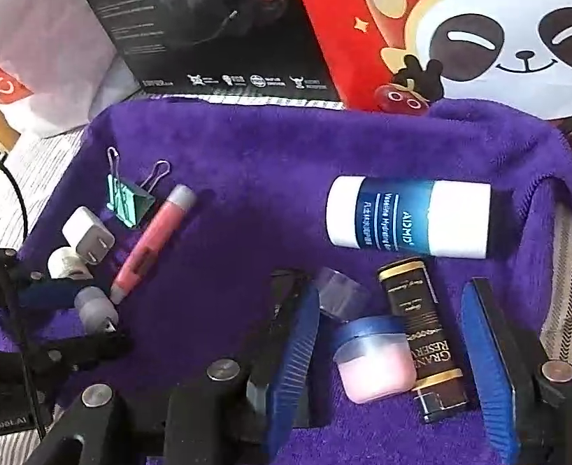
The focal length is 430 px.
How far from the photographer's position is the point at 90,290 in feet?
0.785

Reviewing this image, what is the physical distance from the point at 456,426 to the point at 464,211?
0.095 m

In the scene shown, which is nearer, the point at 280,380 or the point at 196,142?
the point at 280,380

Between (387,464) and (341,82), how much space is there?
0.206 m

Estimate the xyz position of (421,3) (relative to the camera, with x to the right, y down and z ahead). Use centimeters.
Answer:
(5.8, -10.4, 16.7)

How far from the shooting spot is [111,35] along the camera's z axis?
1.063 feet

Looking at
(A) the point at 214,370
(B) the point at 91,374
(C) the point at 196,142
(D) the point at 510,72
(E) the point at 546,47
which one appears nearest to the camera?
(A) the point at 214,370

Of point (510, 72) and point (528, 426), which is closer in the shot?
point (528, 426)

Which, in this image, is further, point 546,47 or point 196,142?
point 196,142

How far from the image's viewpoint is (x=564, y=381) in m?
0.066

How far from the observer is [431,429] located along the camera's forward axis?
0.165m

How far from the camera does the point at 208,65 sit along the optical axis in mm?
308

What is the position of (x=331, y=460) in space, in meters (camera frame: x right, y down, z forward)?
(0.015, 0.104, 0.176)

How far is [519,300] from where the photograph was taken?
6.20 inches

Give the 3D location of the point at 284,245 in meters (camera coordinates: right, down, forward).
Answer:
(-0.001, 0.007, 0.239)

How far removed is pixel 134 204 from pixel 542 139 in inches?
9.85

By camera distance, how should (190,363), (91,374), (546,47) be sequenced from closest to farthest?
1. (546,47)
2. (190,363)
3. (91,374)

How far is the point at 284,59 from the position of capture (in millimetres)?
269

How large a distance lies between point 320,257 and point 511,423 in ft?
0.537

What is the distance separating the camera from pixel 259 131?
25.9 cm

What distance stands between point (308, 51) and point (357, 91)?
1.78 inches

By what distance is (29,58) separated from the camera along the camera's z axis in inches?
11.95

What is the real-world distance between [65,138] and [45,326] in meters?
0.220
